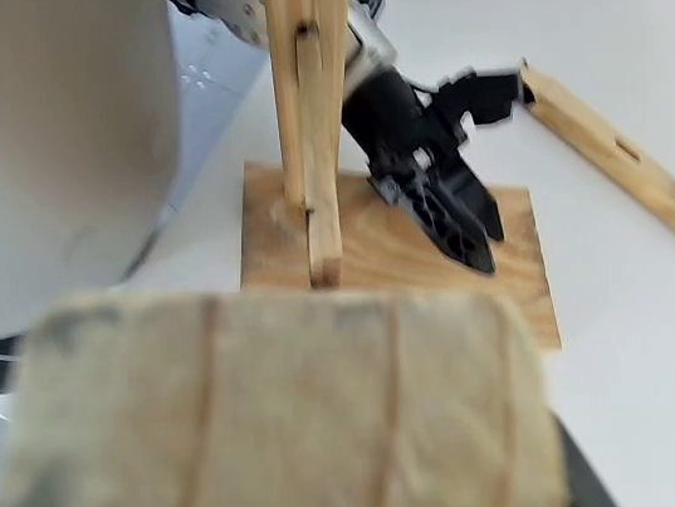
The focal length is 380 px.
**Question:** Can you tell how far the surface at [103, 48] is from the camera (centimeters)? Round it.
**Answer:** Depth: 13 cm.

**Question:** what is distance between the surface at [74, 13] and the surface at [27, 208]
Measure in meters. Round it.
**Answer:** About 0.07 m.

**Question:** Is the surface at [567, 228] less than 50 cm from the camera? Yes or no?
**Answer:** Yes

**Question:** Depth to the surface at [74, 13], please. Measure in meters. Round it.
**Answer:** It's roughly 0.11 m from the lens.

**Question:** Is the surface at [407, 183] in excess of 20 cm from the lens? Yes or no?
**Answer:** Yes

